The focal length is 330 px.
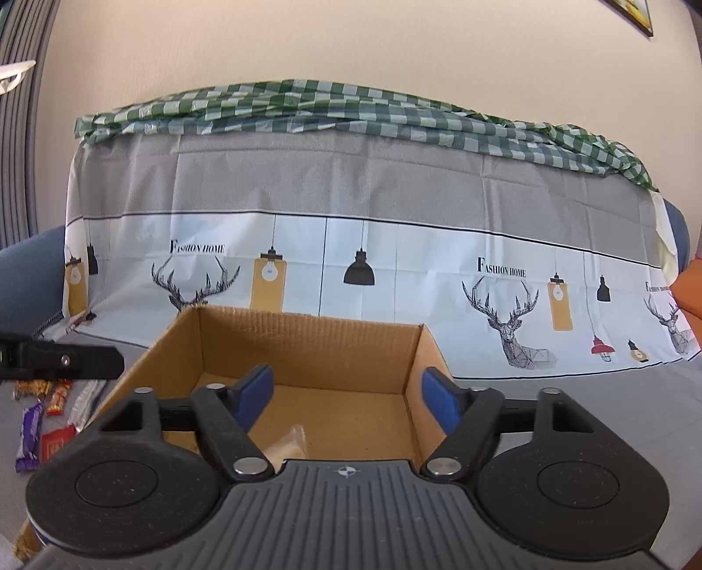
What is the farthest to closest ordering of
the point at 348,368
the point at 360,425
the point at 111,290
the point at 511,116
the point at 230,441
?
1. the point at 511,116
2. the point at 111,290
3. the point at 348,368
4. the point at 360,425
5. the point at 230,441

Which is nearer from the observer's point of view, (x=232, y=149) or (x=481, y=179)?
(x=232, y=149)

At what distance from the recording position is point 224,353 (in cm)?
38.6

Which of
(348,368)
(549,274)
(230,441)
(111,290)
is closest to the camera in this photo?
(230,441)

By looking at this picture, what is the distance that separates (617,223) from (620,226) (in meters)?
0.016

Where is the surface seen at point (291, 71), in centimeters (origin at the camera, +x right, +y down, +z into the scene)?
(-13.8, -55.0, 66.7)

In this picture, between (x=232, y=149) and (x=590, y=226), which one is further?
(x=590, y=226)

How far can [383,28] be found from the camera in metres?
0.633

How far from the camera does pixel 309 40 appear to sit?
2.099ft

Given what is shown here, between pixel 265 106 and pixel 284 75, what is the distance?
21.5cm

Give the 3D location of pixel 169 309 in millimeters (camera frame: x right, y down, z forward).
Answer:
(-341, 29, 564)

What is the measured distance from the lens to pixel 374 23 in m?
0.627

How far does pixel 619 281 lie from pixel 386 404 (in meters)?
0.741

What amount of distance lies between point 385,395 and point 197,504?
38.1 centimetres

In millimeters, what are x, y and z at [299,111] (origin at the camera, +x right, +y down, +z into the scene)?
(-94, -357, 564)

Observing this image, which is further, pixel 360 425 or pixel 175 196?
pixel 175 196

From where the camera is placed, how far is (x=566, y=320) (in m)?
0.605

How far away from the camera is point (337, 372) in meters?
0.397

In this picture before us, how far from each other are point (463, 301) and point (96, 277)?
0.771 m

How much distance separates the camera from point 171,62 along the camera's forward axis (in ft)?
2.031

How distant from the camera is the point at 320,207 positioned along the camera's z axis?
602 millimetres

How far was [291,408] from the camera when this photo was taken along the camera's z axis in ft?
1.214

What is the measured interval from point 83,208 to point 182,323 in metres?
0.470
